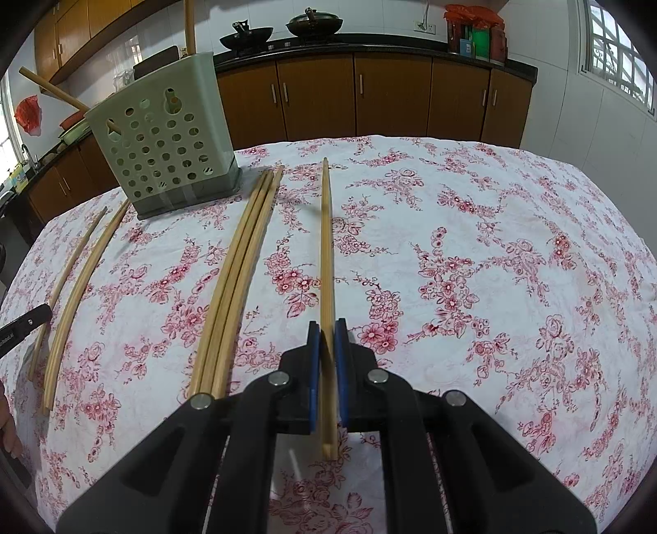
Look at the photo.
holder pixel = 164,140
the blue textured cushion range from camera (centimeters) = No blue textured cushion visible.
